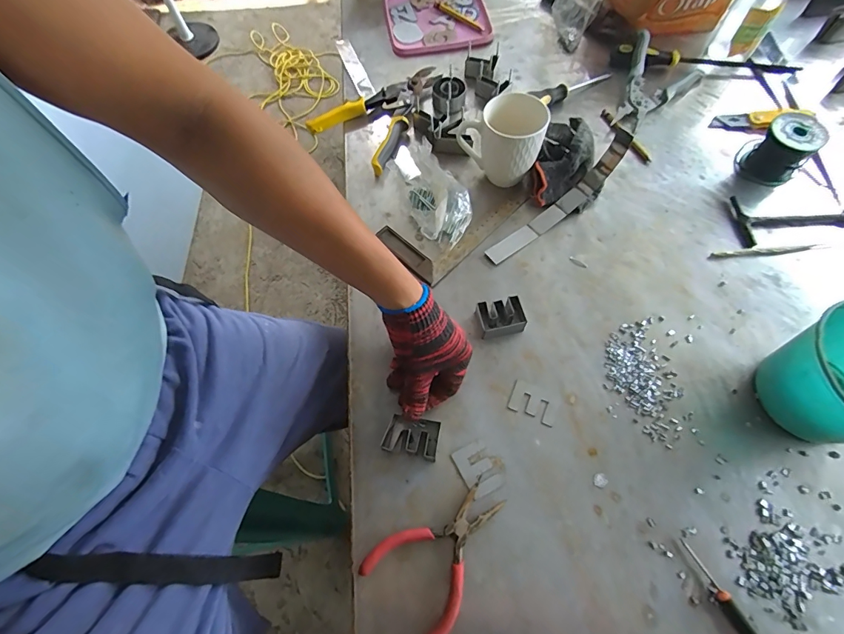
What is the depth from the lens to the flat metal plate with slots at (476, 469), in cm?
45.0
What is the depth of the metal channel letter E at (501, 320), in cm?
50.9
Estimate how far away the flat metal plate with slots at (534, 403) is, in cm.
47.8
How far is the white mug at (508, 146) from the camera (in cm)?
57.9
